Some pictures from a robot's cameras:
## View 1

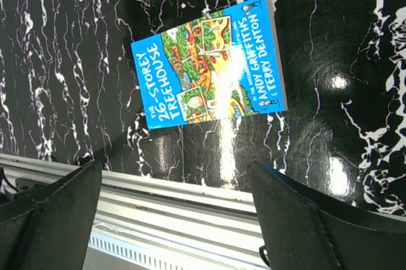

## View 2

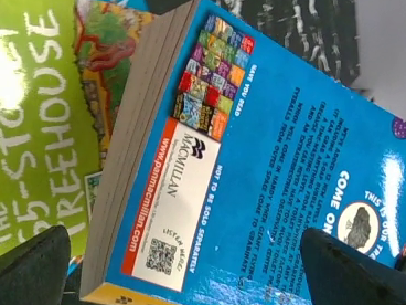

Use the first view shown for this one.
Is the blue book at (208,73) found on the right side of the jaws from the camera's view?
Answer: Yes.
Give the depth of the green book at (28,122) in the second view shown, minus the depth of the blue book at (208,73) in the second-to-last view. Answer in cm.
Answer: -16.8 cm.
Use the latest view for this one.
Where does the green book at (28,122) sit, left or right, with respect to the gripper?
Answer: Left.
